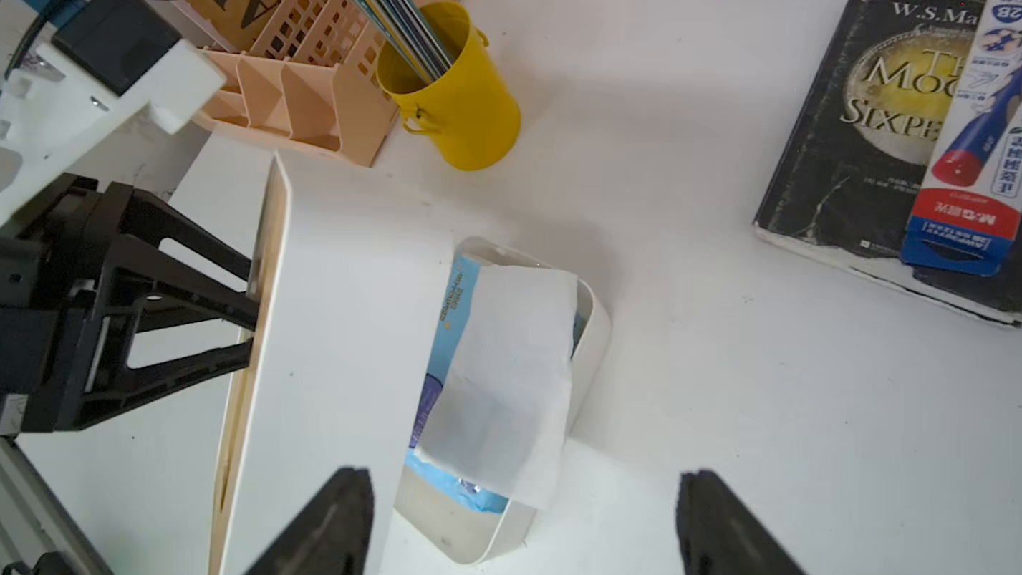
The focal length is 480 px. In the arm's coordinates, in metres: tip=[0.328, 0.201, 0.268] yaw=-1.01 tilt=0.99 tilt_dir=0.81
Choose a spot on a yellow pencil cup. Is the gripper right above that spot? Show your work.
Yellow pencil cup: at (464, 111)
Spot straight below the gripper: (661, 496)
Gap right in the picture ≈ -0.123 m
Gap up in the picture ≈ 0.274 m
Picture right, in the arm's axes = (cos(yaw), sin(yaw)) = (cos(-1.01), sin(-1.01)) = (0.532, -0.847)
Picture up, in the arm's axes = (-sin(yaw), cos(yaw)) = (0.847, 0.532)
Move = gap right × picture right + gap up × picture up = -0.123 × (0.532, -0.847) + 0.274 × (0.847, 0.532) = (0.167, 0.250) m
Target = tip + move = (0.328, 0.201) + (0.167, 0.250) = (0.495, 0.451) m
Distance to move = √(0.167² + 0.250²) = 0.301 m
Lined up (within 0.02 m)? 0.301 ≥ 0.02, so no
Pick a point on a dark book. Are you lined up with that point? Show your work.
Dark book: at (865, 132)
Spot straight below the gripper: (661, 496)
Gap right in the picture ≈ 0.171 m
Gap up in the picture ≈ 0.216 m
Picture right, in the arm's axes = (cos(yaw), sin(yaw)) = (cos(-1.01), sin(-1.01)) = (0.532, -0.847)
Picture up, in the arm's axes = (-sin(yaw), cos(yaw)) = (0.847, 0.532)
Move = gap right × picture right + gap up × picture up = 0.171 × (0.532, -0.847) + 0.216 × (0.847, 0.532) = (0.274, -0.030) m
Target = tip + move = (0.328, 0.201) + (0.274, -0.030) = (0.602, 0.171) m
Distance to move = √(0.274² + (-0.030)²) = 0.276 m
Lined up (within 0.02 m)? 0.276 ≥ 0.02, so no
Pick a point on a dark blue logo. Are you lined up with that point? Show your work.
Dark blue logo: at (1008, 13)
Spot straight below the gripper: (661, 496)
Gap right in the picture ≈ 0.266 m
Gap up in the picture ≈ 0.272 m
Picture right, in the arm's axes = (cos(yaw), sin(yaw)) = (cos(-1.01), sin(-1.01)) = (0.532, -0.847)
Picture up, in the arm's axes = (-sin(yaw), cos(yaw)) = (0.847, 0.532)
Move = gap right × picture right + gap up × picture up = 0.266 × (0.532, -0.847) + 0.272 × (0.847, 0.532) = (0.372, -0.081) m
Target = tip + move = (0.328, 0.201) + (0.372, -0.081) = (0.700, 0.120) m
Distance to move = √(0.372² + (-0.081)²) = 0.381 m
Lined up (within 0.02 m)? 0.381 ≥ 0.02, so no
